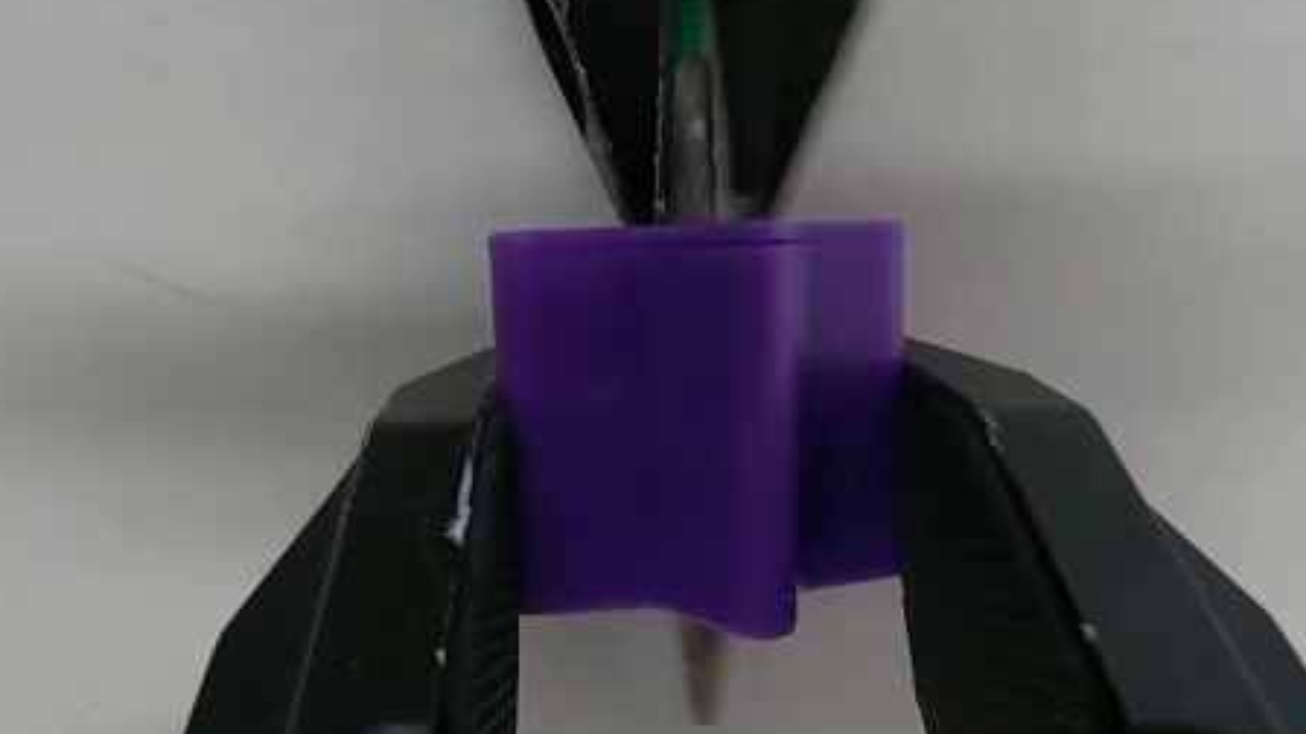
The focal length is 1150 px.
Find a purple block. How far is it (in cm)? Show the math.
Location: (695, 371)
Endpoints: (694, 226), (706, 622)
Span in pixels = √((706 - 694)² + (622 - 226)²) = 396 px
Real span ≈ 2.9 cm
Depth = focal length · real span / span in pixels = 1150 · 2.9 / 396 = 8.4 cm
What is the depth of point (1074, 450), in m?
0.07
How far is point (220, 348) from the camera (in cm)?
10.6
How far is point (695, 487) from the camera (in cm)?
8.2
